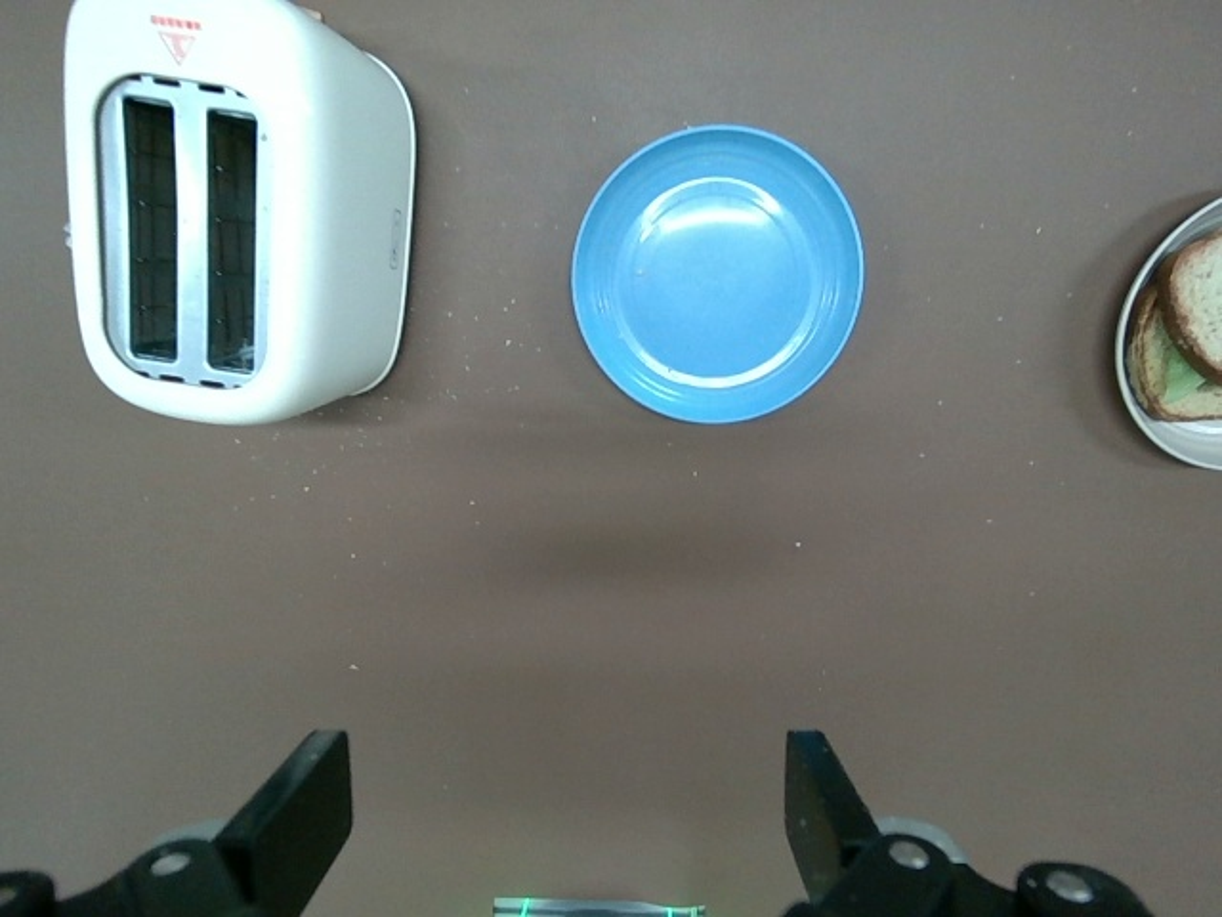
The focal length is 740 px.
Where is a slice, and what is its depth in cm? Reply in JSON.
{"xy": [1190, 276], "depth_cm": 47.1}
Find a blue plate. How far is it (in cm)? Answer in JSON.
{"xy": [718, 262], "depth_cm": 51.8}
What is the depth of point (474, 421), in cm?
56.1
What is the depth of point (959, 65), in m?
0.485
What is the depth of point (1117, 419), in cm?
54.4
